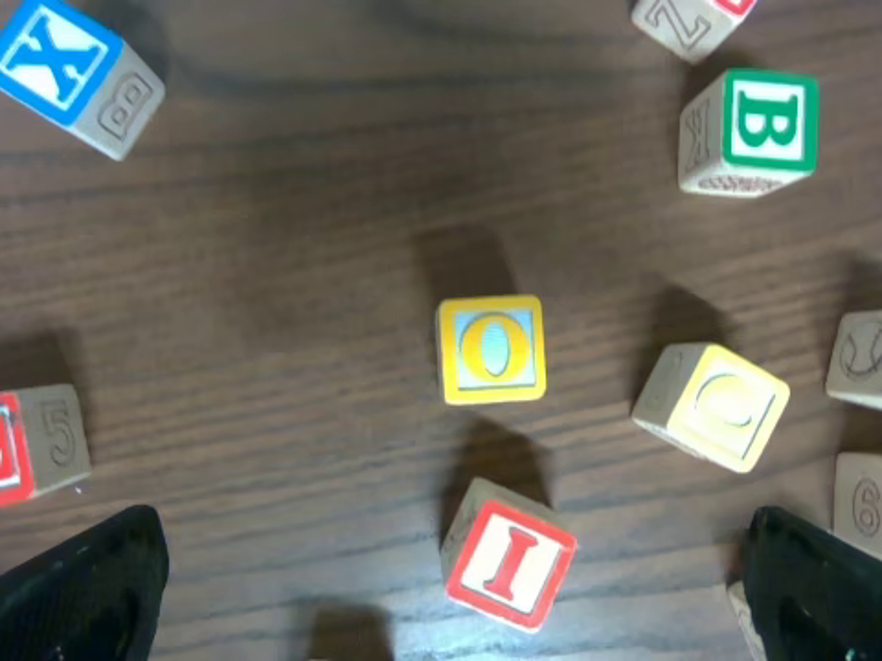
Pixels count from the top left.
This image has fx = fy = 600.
[request] If a marble started at the green-faced cube near (752, 116) and rolled straight toward the right edge of the photo, would it cross the photo's centre line?
[reply] no
[request] After flipping this image so left swaps with right, is the green-faced cube near (752, 116) on the left or right?
[reply] left
